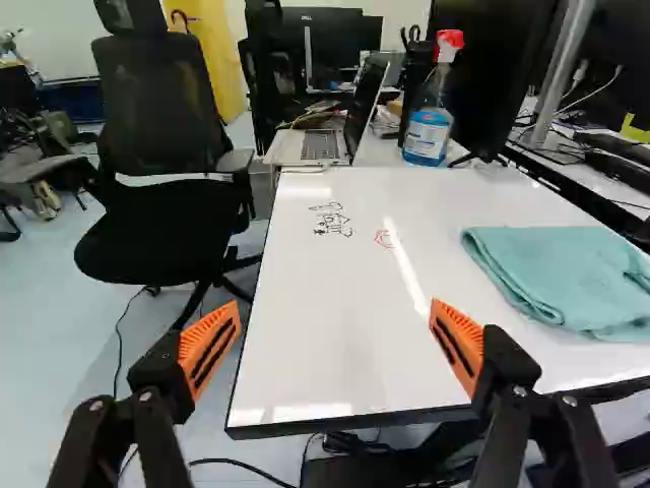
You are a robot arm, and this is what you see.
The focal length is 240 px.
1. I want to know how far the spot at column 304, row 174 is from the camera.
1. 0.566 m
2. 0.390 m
1
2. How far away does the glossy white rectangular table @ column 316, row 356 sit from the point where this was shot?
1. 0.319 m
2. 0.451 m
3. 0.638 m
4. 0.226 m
4
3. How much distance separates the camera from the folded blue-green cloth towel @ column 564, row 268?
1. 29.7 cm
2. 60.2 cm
1
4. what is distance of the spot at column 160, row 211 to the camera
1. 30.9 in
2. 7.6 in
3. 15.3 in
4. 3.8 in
1
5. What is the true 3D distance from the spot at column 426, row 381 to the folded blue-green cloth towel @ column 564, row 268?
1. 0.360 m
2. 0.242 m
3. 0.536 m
2
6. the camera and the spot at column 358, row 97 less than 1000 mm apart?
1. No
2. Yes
2
